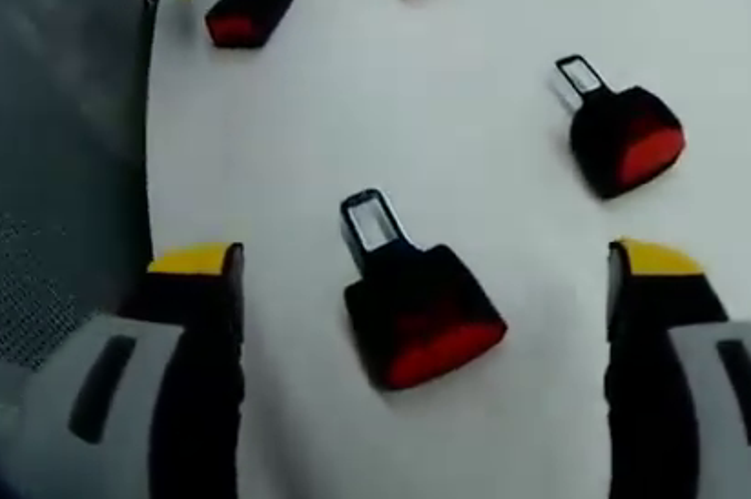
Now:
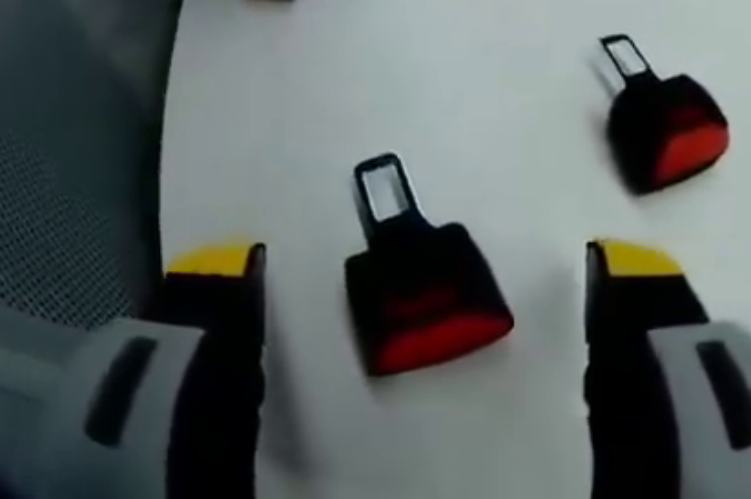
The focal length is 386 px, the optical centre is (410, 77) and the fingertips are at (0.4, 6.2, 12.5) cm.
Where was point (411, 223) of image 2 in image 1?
[399, 249]
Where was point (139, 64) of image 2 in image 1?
[111, 113]
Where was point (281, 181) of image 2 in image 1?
[268, 220]
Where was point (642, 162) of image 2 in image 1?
[604, 171]
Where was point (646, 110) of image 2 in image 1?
[604, 123]
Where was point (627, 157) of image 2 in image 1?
[590, 167]
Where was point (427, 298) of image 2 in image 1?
[425, 314]
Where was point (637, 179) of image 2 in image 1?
[600, 186]
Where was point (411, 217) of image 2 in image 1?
[399, 245]
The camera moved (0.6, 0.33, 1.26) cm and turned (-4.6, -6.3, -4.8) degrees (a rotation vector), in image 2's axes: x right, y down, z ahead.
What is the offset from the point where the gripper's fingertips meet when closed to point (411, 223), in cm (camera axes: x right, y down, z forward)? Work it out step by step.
Match in image 1: (399, 249)
Lens distortion: too large to triangulate
Depth: about 13.5 cm
Right of the camera: about 0.0 cm
Down from the camera: about 5.4 cm
From the fingertips = (right, down, depth) - fingertips = (0.0, 5.4, 13.5) - (0.4, 6.2, 12.5) = (-0.4, -0.8, 1.0) cm
Between the fingers? maybe
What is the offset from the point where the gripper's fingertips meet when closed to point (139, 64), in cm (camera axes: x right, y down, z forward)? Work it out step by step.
Match in image 1: (111, 113)
Lens distortion: too large to triangulate
Depth: about 23.5 cm
Right of the camera: about -20.1 cm
Down from the camera: about -1.0 cm
From the fingertips = (right, down, depth) - fingertips = (-20.1, -1.0, 23.5) - (0.4, 6.2, 12.5) = (-20.5, -7.2, 11.0) cm
Between the fingers? no
